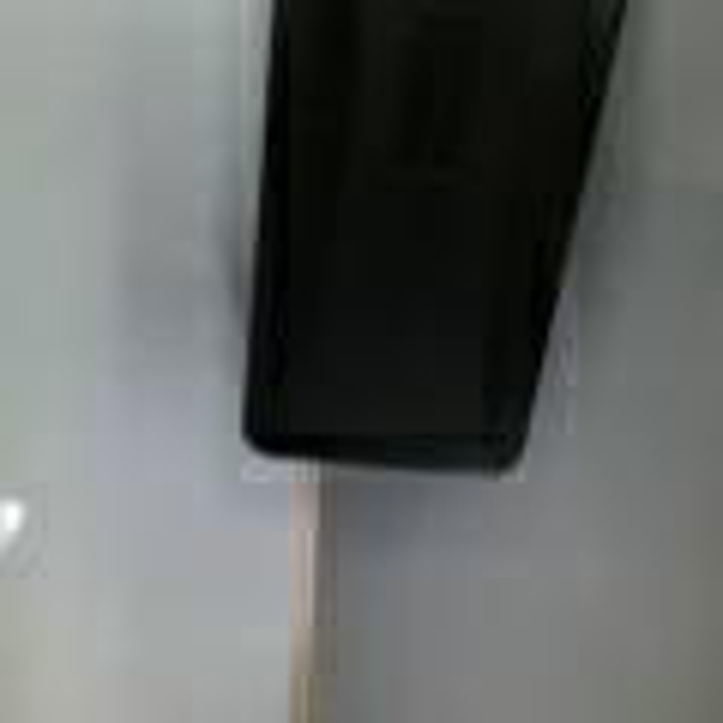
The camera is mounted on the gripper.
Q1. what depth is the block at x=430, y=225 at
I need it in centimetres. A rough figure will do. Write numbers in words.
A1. fourteen centimetres

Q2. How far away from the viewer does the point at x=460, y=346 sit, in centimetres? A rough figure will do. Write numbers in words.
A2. fifteen centimetres

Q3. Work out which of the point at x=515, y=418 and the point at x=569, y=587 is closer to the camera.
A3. the point at x=515, y=418

